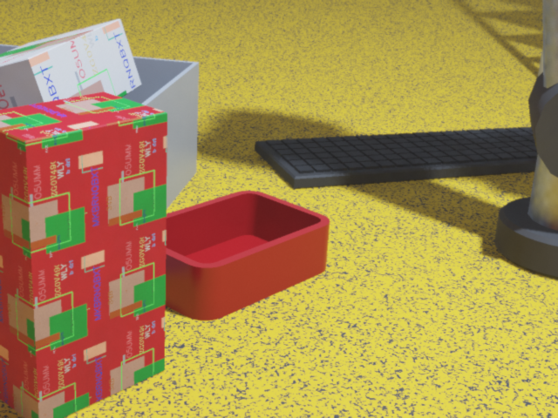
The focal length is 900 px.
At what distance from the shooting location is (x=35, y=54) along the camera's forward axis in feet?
2.30

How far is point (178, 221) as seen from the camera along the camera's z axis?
2.444 ft

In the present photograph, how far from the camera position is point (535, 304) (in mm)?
721

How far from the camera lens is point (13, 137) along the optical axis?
474 millimetres

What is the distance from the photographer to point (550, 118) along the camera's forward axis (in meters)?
0.73

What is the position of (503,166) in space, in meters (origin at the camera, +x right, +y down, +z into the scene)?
(0.254, -0.048, 1.020)

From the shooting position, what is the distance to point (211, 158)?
1023 millimetres

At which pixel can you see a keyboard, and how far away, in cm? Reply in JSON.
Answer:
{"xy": [400, 157], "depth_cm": 100.9}

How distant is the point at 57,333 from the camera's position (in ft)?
1.71

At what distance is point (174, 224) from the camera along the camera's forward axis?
743 millimetres

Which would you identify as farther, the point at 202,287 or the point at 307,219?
the point at 307,219

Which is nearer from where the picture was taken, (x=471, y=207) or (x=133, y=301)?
(x=133, y=301)

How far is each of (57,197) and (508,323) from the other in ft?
1.21

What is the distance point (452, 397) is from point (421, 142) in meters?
0.52

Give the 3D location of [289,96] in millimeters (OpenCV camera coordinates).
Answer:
(15, -164, 1310)

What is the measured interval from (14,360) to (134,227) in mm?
105

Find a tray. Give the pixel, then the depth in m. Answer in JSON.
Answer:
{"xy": [234, 235], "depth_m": 0.803}

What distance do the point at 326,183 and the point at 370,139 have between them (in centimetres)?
14.1

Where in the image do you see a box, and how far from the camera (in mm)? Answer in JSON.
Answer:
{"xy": [69, 66], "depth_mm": 739}

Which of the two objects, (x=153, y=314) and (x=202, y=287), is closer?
(x=153, y=314)
